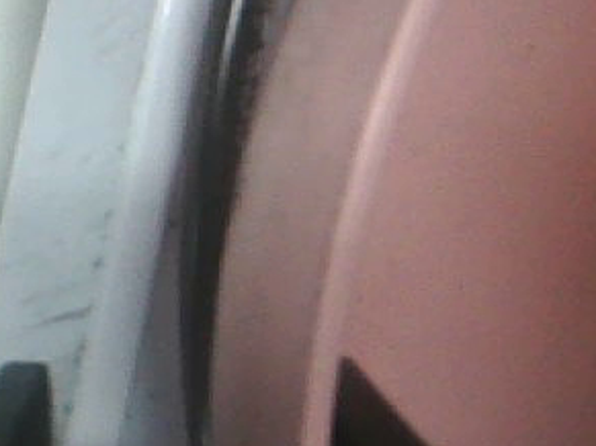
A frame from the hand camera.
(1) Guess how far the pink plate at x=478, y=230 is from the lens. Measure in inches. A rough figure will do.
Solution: I'd say 6 inches.
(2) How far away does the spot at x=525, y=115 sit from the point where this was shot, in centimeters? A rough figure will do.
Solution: 16 centimeters from the camera.
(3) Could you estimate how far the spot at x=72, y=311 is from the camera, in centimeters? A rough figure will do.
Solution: Looks like 13 centimeters.
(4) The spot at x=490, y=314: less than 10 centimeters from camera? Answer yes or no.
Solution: No.
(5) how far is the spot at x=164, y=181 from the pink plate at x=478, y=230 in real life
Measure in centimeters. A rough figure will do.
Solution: Roughly 6 centimeters in a straight line.
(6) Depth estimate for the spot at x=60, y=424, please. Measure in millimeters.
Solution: Roughly 125 millimeters from the viewpoint.
